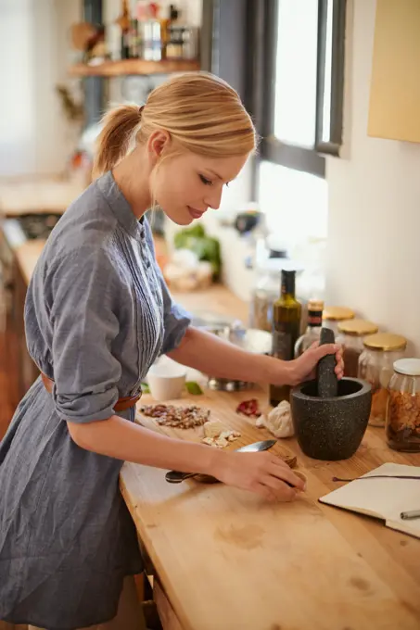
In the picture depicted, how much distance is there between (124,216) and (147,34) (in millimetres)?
2034

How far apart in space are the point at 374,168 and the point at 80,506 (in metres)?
0.99

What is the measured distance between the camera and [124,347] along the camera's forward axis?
141cm

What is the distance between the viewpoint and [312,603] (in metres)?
1.09

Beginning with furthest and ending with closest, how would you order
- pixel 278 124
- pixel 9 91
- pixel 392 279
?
pixel 9 91 → pixel 278 124 → pixel 392 279

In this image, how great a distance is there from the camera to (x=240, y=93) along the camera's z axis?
2.94m

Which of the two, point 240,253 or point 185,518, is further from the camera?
point 240,253

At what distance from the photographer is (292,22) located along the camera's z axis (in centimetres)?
267

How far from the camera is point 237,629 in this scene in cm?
103

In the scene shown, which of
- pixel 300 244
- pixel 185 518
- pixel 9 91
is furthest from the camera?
pixel 9 91

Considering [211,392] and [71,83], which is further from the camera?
[71,83]

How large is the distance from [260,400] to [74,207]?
0.68 metres

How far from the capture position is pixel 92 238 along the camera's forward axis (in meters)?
1.35

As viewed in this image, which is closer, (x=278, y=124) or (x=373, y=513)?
(x=373, y=513)

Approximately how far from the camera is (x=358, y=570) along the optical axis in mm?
1171

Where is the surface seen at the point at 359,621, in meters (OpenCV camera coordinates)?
(0.19, 0.39, 1.05)

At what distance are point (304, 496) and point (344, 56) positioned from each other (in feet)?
3.56

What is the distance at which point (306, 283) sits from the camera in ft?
7.34

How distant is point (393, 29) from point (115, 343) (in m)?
0.85

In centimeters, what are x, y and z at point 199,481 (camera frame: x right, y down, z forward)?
(-2, 29, 143)

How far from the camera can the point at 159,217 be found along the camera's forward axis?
150 inches

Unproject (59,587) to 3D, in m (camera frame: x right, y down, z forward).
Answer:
(-0.27, 0.48, 1.48)

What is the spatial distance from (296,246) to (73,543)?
4.03ft
